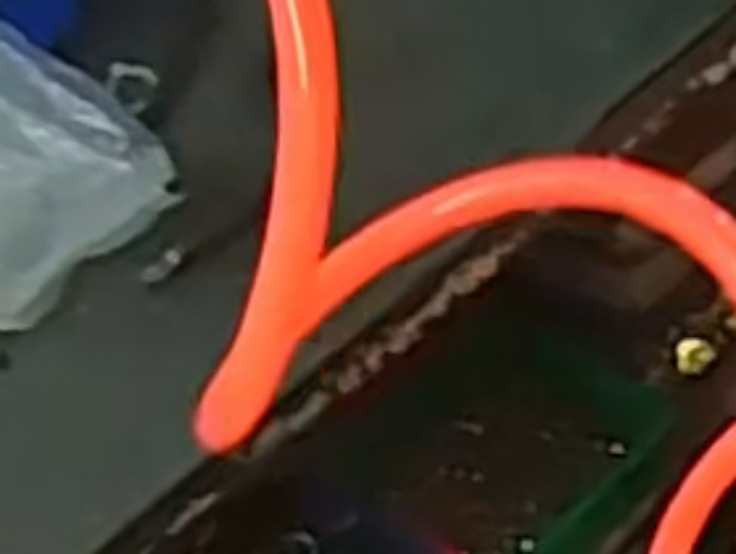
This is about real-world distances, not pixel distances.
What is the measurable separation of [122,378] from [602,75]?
0.345 metres

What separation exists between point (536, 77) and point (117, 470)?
357mm

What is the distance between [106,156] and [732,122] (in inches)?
21.82

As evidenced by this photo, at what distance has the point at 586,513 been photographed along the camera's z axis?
132.5 cm

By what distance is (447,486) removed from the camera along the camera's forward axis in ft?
4.406

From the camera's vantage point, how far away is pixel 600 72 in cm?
105.1

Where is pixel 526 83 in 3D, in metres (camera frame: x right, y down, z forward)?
(0.093, -0.113, 1.049)

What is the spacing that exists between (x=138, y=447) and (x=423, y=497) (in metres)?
0.463

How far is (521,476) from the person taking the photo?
1.355m

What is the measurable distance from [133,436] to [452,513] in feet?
1.531

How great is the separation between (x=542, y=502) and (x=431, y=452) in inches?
3.69

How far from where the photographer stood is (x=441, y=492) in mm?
1340

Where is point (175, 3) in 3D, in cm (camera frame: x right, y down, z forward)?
(-12.5, -17.7, 117.4)

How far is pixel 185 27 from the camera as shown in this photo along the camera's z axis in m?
1.170

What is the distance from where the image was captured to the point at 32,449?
0.870m

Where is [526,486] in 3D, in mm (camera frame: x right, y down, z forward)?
(121, 160, 1358)

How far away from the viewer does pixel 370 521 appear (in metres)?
1.184

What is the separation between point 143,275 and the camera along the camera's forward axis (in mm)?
948
